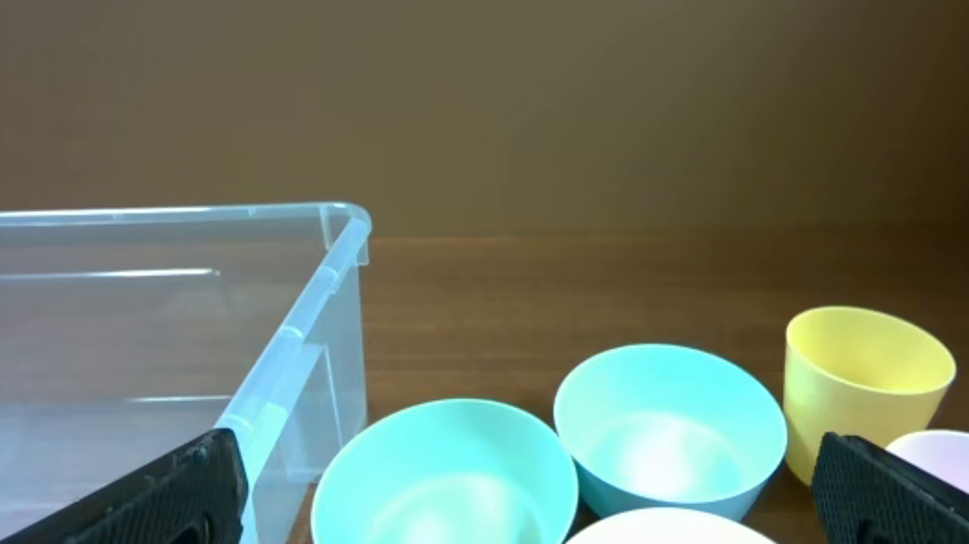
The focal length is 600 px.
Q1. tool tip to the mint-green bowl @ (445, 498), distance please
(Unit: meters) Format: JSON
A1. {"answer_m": 0.250}

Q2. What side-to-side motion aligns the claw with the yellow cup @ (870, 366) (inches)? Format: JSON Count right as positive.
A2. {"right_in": 7.3}

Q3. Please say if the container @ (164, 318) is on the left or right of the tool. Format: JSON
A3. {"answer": "left"}

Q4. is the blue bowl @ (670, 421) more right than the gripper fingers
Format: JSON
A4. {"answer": true}

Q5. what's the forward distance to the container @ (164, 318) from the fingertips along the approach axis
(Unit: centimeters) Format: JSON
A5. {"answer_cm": 23.8}

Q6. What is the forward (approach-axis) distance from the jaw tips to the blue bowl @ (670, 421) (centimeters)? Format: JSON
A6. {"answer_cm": 21.8}

